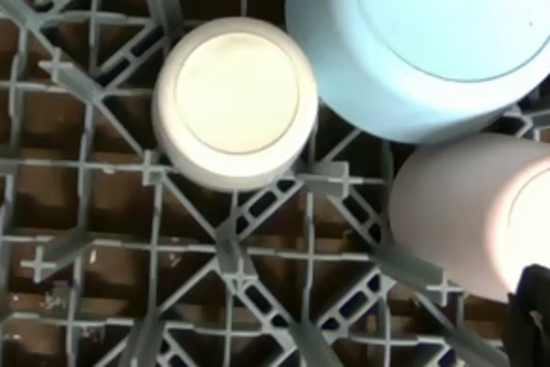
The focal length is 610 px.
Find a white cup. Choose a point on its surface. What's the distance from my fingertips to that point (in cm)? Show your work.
Where the fingertips would meet: pixel (194, 325), depth ≈ 9.5 cm
White cup: pixel (509, 204), depth ≈ 21.9 cm
Forward = object depth - fingertip depth = 21.9 - 9.5 = 12.4 cm
Right of the fingertips ≈ 11.3 cm
Down from the fingertips ≈ 0.3 cm
Distance = √(forward² + right² + down²) = √(12.4² + 11.3² + 0.3²) = 16.8 cm
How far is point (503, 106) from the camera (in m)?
0.24
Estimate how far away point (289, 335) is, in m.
0.29
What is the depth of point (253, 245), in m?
0.31
